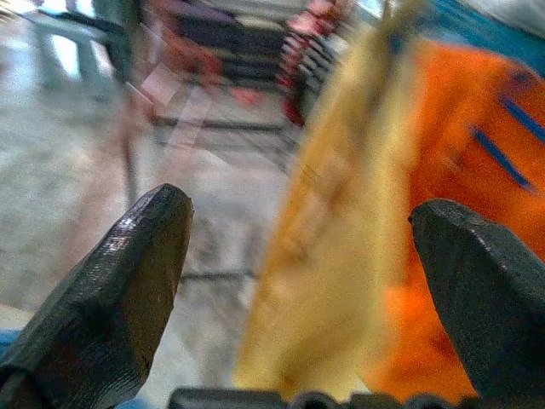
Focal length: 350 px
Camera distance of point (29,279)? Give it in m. Around 0.858 m.
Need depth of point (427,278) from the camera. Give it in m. Around 0.096 m.
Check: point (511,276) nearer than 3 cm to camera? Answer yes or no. No.
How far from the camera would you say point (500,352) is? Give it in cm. Around 6.7 cm.
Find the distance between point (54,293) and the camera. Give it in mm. Around 60 mm.
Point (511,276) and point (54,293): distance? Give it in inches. Around 3.3 in.
